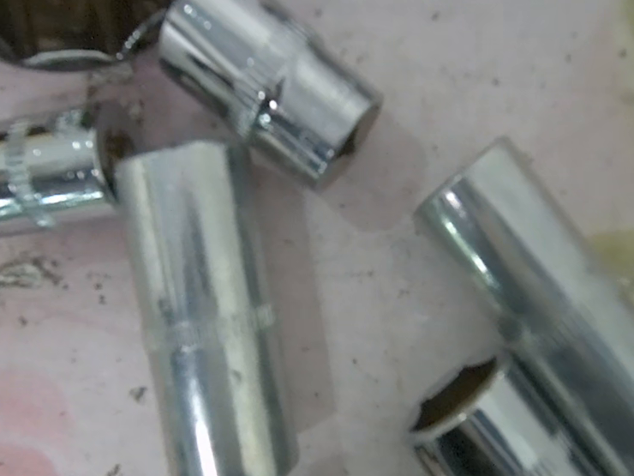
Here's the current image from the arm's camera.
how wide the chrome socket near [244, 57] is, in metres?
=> Roughly 0.016 metres.
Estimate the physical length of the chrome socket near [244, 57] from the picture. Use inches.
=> close to 1.2 inches
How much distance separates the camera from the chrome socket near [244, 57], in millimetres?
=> 77 millimetres or so.
